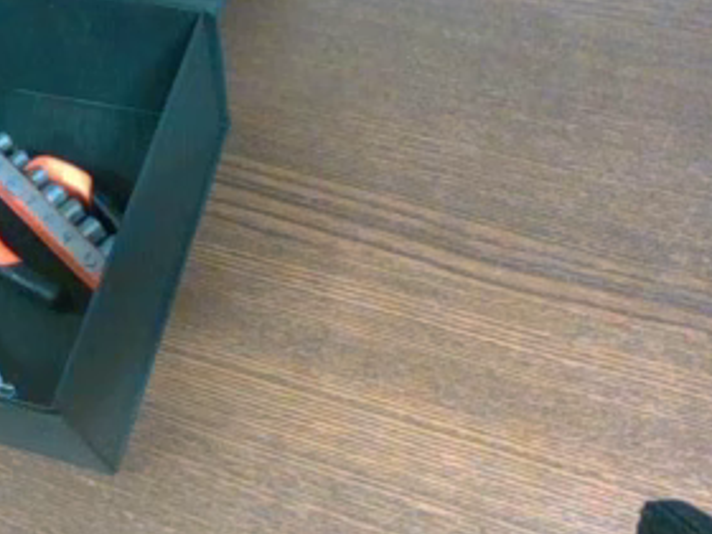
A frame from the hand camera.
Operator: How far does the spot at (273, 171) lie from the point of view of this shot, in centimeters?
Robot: About 40.0 cm.
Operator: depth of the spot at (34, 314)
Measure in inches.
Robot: About 14.0 in from the camera.
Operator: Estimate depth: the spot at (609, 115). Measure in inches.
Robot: Depth: 16.7 in.
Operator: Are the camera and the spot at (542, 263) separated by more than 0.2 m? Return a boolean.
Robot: True
